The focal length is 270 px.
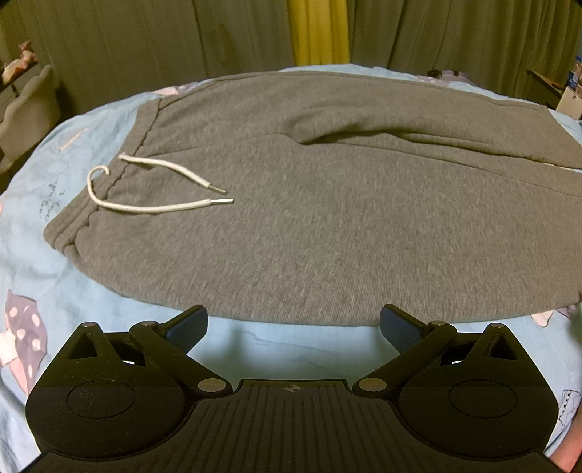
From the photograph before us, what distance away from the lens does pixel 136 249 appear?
220 mm

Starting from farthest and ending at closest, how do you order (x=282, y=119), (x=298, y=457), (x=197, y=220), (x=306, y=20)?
(x=306, y=20), (x=282, y=119), (x=197, y=220), (x=298, y=457)

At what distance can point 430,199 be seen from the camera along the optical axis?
0.248 metres

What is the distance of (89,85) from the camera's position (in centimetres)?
99.1

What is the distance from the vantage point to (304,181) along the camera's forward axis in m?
0.264

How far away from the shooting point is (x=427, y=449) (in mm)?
36

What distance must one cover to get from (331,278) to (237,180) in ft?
0.461

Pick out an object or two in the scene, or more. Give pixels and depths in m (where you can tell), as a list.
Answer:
- drawstring (152,209): 0.246 m
- bed (32,255)
- pants (327,218): 0.242 m

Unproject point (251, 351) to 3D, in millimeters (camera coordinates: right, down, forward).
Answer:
(-28, 80, 182)

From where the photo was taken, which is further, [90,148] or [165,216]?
[90,148]

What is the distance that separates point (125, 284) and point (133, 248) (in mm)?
40

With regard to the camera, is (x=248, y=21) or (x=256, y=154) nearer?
(x=256, y=154)

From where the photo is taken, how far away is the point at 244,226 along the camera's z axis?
0.239 metres

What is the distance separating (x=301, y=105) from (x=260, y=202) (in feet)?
0.669

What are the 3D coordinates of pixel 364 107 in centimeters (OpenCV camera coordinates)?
(10.3, -18.7, 33.1)

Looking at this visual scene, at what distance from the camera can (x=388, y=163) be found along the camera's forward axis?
0.284 metres

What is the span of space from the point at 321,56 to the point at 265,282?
1.149 m

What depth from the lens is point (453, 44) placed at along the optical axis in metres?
0.840
